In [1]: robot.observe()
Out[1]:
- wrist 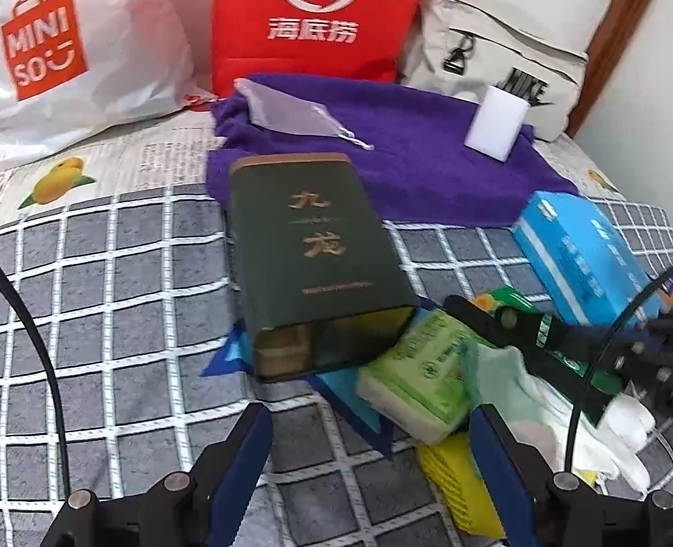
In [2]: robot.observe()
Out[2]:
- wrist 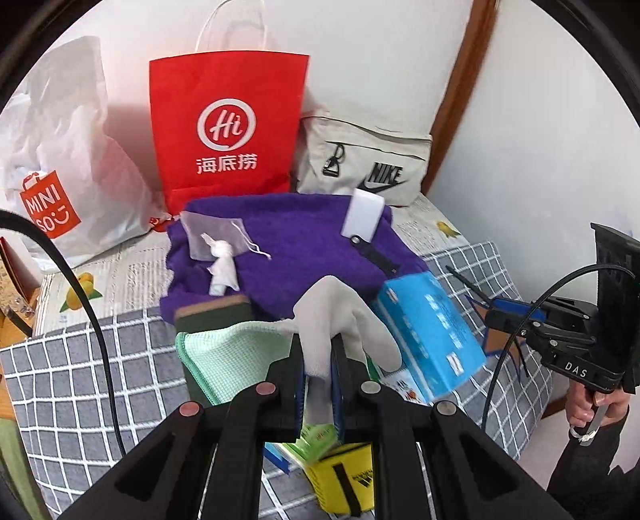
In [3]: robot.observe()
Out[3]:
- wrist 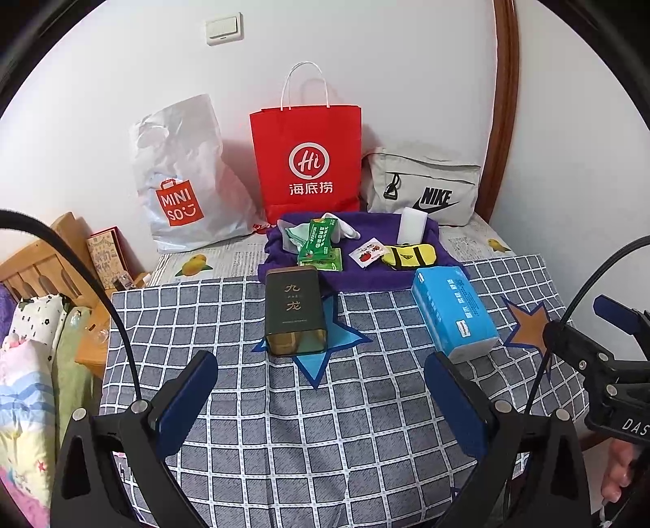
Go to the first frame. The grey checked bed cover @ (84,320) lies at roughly 18.6 centimeters from the camera.
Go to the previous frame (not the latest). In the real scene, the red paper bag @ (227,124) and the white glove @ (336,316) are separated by 32.1 centimeters, point to point.
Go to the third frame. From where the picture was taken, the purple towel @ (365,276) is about 40.4 centimeters away.
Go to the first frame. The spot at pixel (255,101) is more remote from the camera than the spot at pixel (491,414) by 19.6 centimeters.
